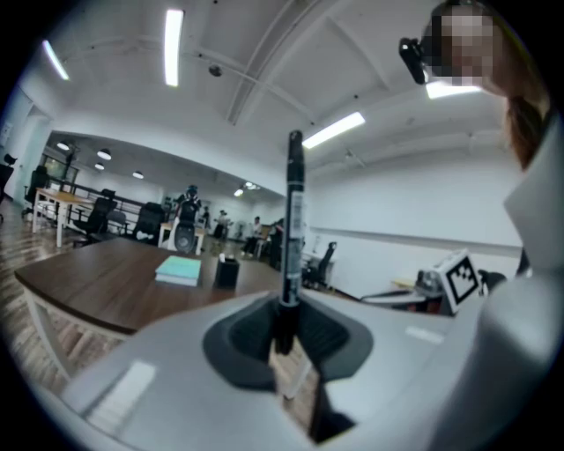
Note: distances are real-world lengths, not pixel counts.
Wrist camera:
The point at x=345, y=113 and the point at x=252, y=188: distance?
Answer:
Around 4.3 m.
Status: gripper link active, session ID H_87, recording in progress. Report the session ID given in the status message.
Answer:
H_87
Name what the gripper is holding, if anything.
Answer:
A black marker pen
What's the z-distance of the point at x=312, y=139 from the camera?
Answer:
Around 2.2 m.
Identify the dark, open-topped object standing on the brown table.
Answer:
A black pen holder
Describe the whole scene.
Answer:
The view is a fisheye shot of a bright, open office or lab with white walls and long ceiling lights. A brown table with a few items on it stands in front, with black office chairs and other desks farther back. A person wearing a head-mounted device is at the upper right, with their face blurred out.
What distance is there between the marker at pixel x=293, y=238 and the point at x=228, y=132?
Answer:
Around 3.7 m.
What's the distance to the marker at pixel x=293, y=238 from the camera position?
Answer:
Around 0.1 m.
